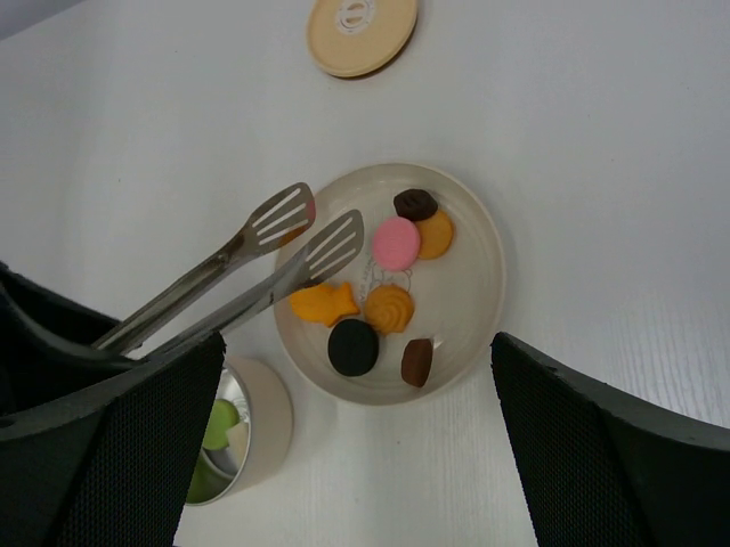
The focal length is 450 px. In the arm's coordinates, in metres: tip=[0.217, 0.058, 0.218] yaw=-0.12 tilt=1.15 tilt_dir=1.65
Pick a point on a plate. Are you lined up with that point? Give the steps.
Plate: pixel (457, 290)
Spot straight below the gripper: (466, 363)
Offset right in the image ≈ -0.007 m
Offset up in the image ≈ 0.057 m
Image right, in the arm's axes = (cos(yaw), sin(yaw)) = (cos(-0.12), sin(-0.12)) = (0.993, -0.120)
Image up, in the arm's axes = (-sin(yaw), cos(yaw)) = (0.120, 0.993)
Move = offset right · image right + offset up · image up = -0.007 · (0.993, -0.120) + 0.057 · (0.120, 0.993) = (0.000, 0.057) m
Goal = tip + move = (0.217, 0.058) + (0.000, 0.057) = (0.217, 0.115) m
Length of the move = √(0.000² + 0.057²) = 0.057 m
Lined up (within 0.02 m)? 0.057 ≥ 0.02, so no
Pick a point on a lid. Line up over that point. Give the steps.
Lid: pixel (354, 34)
Spot straight below the gripper: (466, 363)
Offset right in the image ≈ -0.091 m
Offset up in the image ≈ 0.309 m
Image right, in the arm's axes = (cos(yaw), sin(yaw)) = (cos(-0.12), sin(-0.12)) = (0.993, -0.120)
Image up, in the arm's axes = (-sin(yaw), cos(yaw)) = (0.120, 0.993)
Move = offset right · image right + offset up · image up = -0.091 · (0.993, -0.120) + 0.309 · (0.120, 0.993) = (-0.053, 0.318) m
Goal = tip + move = (0.217, 0.058) + (-0.053, 0.318) = (0.164, 0.376) m
Length of the move = √((-0.053)² + 0.318²) = 0.322 m
Lined up before moving (within 0.02 m)? 0.322 ≥ 0.02, so no
